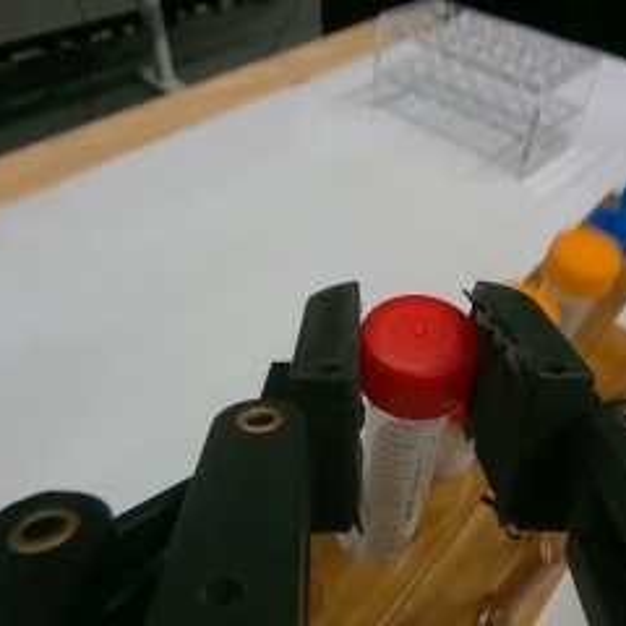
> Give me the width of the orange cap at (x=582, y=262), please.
0.8 in
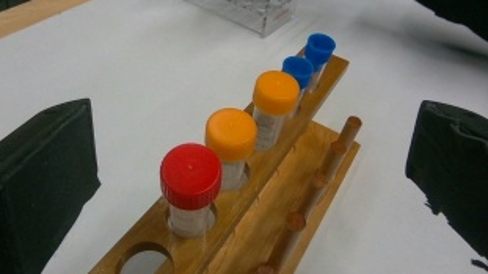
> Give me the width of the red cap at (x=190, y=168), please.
0.8 in
